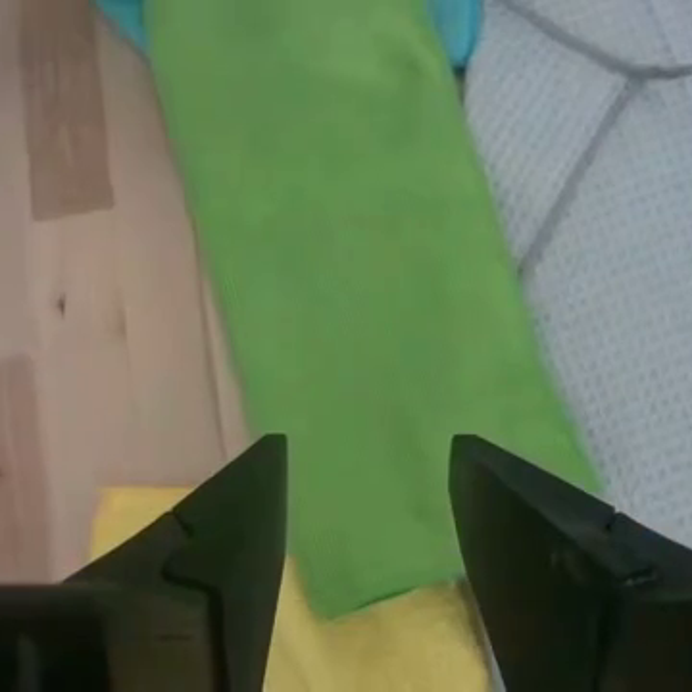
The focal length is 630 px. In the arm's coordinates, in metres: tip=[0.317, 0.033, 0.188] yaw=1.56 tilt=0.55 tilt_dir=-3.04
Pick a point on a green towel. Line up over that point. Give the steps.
Green towel: pixel (377, 318)
Going straight down, the gripper lands at: (361, 463)
Offset right in the picture ~ 0.009 m
Offset up in the picture ~ 0.068 m
Picture right, in the arm's axes = (cos(yaw), sin(yaw)) = (cos(1.56), sin(1.56)) = (0.011, 1.000)
Picture up, in the arm's axes = (-sin(yaw), cos(yaw)) = (-1.000, 0.011)
Move = offset right * picture right + offset up * picture up = 0.009 * (0.011, 1.000) + 0.068 * (-1.000, 0.011) = (-0.068, 0.010) m
Target = tip + move = (0.317, 0.033) + (-0.068, 0.010) = (0.249, 0.043) m
Length of the move = sqrt((-0.068)**2 + 0.010**2) = 0.069 m
Already lined up (within 0.02 m)? 0.069 >= 0.02, so no
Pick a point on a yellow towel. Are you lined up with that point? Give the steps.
Yellow towel: pixel (404, 644)
Going straight down, the gripper lands at: (361, 463)
Offset right in the picture ~ 0.019 m
Offset up in the picture ~ -0.081 m
Picture right, in the arm's axes = (cos(yaw), sin(yaw)) = (cos(1.56), sin(1.56)) = (0.011, 1.000)
Picture up, in the arm's axes = (-sin(yaw), cos(yaw)) = (-1.000, 0.011)
Move = offset right * picture right + offset up * picture up = 0.019 * (0.011, 1.000) + (-0.081) * (-1.000, 0.011) = (0.081, 0.018) m
Target = tip + move = (0.317, 0.033) + (0.081, 0.018) = (0.398, 0.051) m
Length of the move = sqrt(0.081**2 + 0.018**2) = 0.083 m
Lined up (within 0.02 m)? 0.083 >= 0.02, so no
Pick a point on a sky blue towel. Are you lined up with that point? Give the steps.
Sky blue towel: pixel (464, 29)
Going straight down, the gripper lands at: (361, 463)
Offset right in the picture ~ 0.060 m
Offset up in the picture ~ 0.229 m
Picture right, in the arm's axes = (cos(yaw), sin(yaw)) = (cos(1.56), sin(1.56)) = (0.011, 1.000)
Picture up, in the arm's axes = (-sin(yaw), cos(yaw)) = (-1.000, 0.011)
Move = offset right * picture right + offset up * picture up = 0.060 * (0.011, 1.000) + 0.229 * (-1.000, 0.011) = (-0.228, 0.063) m
Target = tip + move = (0.317, 0.033) + (-0.228, 0.063) = (0.089, 0.096) m
Length of the move = sqrt((-0.228)**2 + 0.063**2) = 0.237 m
Lined up (within 0.02 m)? 0.237 >= 0.02, so no
